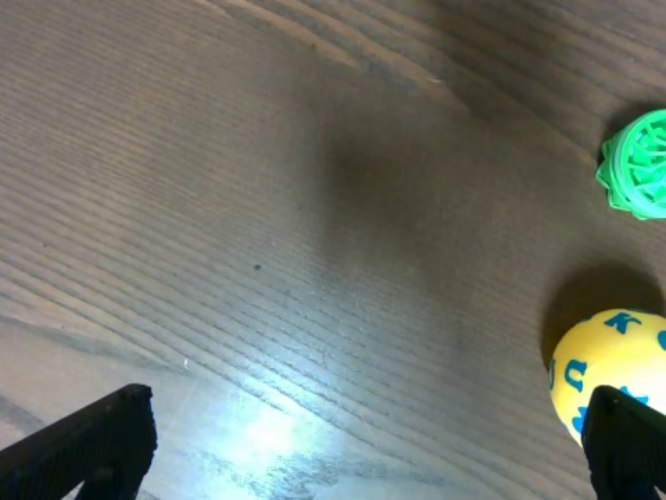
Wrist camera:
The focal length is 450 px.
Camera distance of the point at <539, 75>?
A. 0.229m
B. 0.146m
A
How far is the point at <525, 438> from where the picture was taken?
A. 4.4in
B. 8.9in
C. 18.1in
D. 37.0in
B
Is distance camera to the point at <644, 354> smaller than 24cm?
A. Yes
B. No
A
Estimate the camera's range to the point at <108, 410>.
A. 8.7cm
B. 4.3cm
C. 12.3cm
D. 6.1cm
A
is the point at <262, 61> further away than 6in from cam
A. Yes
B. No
A
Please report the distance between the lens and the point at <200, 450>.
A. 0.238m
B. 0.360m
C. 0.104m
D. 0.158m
A
